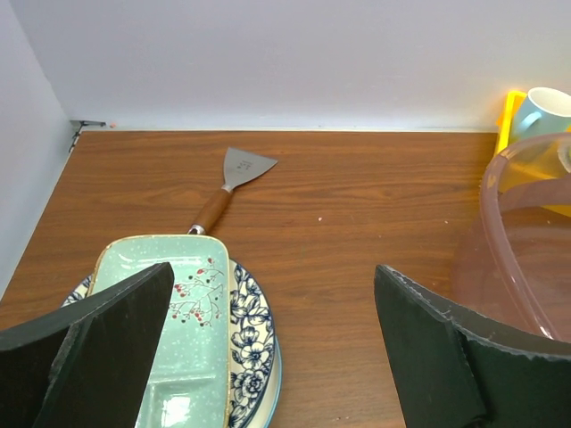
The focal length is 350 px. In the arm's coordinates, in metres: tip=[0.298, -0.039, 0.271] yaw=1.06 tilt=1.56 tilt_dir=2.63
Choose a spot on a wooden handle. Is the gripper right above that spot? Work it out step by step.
Wooden handle: pixel (215, 207)
Going straight down, the gripper lands at: (268, 403)
Gap right in the image: about -0.081 m
Gap up in the image: about 0.248 m
Image right, in the arm's axes = (cos(yaw), sin(yaw)) = (cos(1.06), sin(1.06)) = (0.489, 0.872)
Image up, in the arm's axes = (-sin(yaw), cos(yaw)) = (-0.872, 0.489)
Move = gap right * image right + gap up * image up = -0.081 * (0.489, 0.872) + 0.248 * (-0.872, 0.489) = (-0.256, 0.051) m
Target = tip + move = (0.298, -0.039) + (-0.256, 0.051) = (0.042, 0.012) m
Length of the move = sqrt((-0.256)^2 + 0.051^2) = 0.261 m
Lined up (within 0.02 m)? 0.261 >= 0.02, so no
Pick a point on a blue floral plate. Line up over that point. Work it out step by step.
Blue floral plate: pixel (252, 333)
Going straight down, the gripper lands at: (268, 403)
Gap right in the image: about -0.018 m
Gap up in the image: about 0.062 m
Image right, in the arm's axes = (cos(yaw), sin(yaw)) = (cos(1.06), sin(1.06)) = (0.489, 0.872)
Image up, in the arm's axes = (-sin(yaw), cos(yaw)) = (-0.872, 0.489)
Move = gap right * image right + gap up * image up = -0.018 * (0.489, 0.872) + 0.062 * (-0.872, 0.489) = (-0.063, 0.015) m
Target = tip + move = (0.298, -0.039) + (-0.063, 0.015) = (0.235, -0.024) m
Length of the move = sqrt((-0.063)^2 + 0.015^2) = 0.065 m
Lined up before the move (within 0.02 m)? 0.065 >= 0.02, so no
